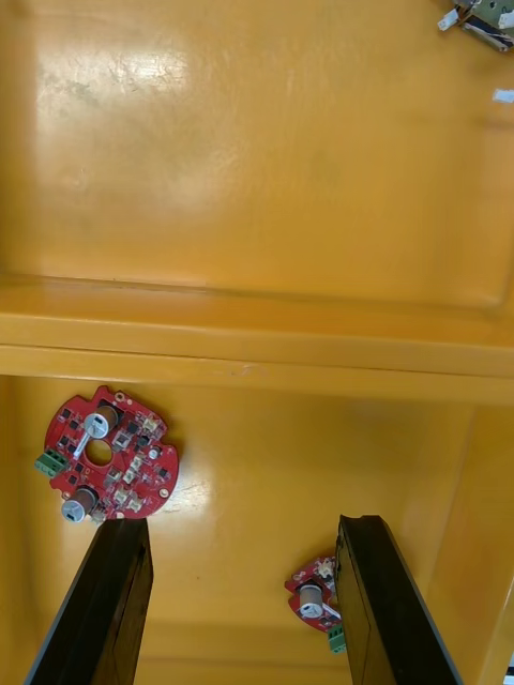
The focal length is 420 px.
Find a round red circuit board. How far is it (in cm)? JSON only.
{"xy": [131, 482], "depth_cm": 27.1}
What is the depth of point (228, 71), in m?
0.22
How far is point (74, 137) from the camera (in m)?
0.23
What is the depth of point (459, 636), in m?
0.28
